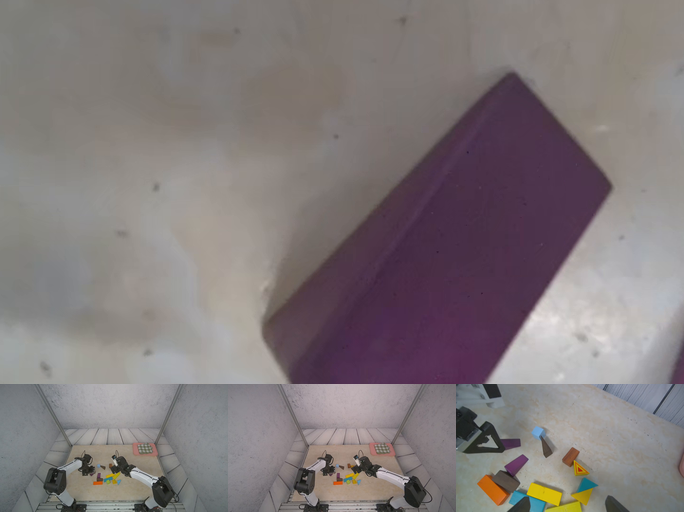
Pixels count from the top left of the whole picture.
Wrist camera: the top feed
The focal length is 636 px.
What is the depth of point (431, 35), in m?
0.100
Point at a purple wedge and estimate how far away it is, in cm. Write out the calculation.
Pixel: (443, 278)
Endpoints: (379, 205), (514, 337)
Apparent size = sqrt((514 - 379)^2 + (337 - 205)^2) = 189 px
Real size: about 3.0 cm
Distance from the camera = focal length * real size / apparent size = 636 * 3.0 / 189 = 10.1 cm
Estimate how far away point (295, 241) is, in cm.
11.0
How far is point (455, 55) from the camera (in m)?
0.102
